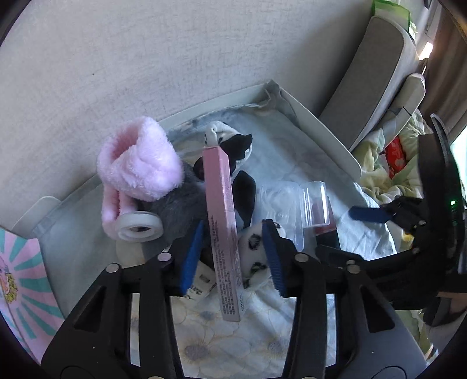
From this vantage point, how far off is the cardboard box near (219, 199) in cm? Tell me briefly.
The range from the camera to the cardboard box near (219, 199) is 11.1 centimetres.
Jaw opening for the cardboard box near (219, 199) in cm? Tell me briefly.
Edge to edge, the cardboard box near (219, 199) spans 1.7 centimetres.
